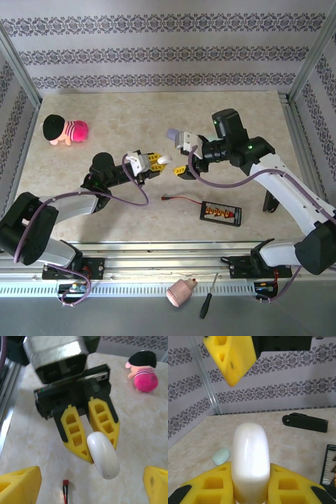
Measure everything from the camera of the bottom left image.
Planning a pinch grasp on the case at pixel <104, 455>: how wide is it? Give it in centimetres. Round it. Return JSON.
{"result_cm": 2}
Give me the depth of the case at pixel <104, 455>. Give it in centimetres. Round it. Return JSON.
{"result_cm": 13}
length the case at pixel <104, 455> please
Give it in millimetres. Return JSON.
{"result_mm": 49}
